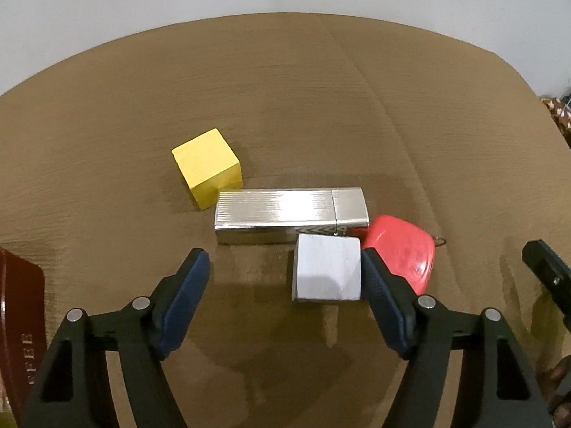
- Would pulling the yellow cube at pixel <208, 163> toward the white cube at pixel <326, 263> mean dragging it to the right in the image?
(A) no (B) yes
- B
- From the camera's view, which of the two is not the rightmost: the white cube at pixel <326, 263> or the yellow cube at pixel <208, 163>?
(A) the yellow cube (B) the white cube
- A
